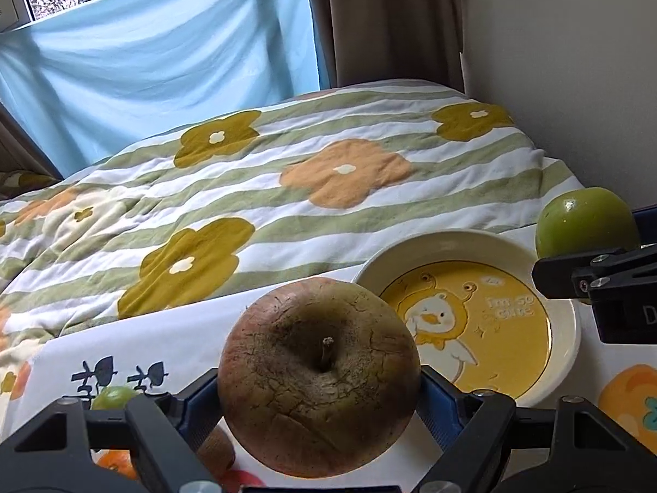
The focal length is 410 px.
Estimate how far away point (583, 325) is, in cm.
31.2
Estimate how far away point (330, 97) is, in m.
1.133
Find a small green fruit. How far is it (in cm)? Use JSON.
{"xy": [113, 398], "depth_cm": 29.1}
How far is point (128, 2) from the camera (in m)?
1.097
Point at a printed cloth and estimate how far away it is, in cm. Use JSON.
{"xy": [640, 402], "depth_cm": 24.7}
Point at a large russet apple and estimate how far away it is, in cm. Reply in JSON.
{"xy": [320, 376], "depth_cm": 11.8}
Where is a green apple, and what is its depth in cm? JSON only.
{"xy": [586, 226], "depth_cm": 14.5}
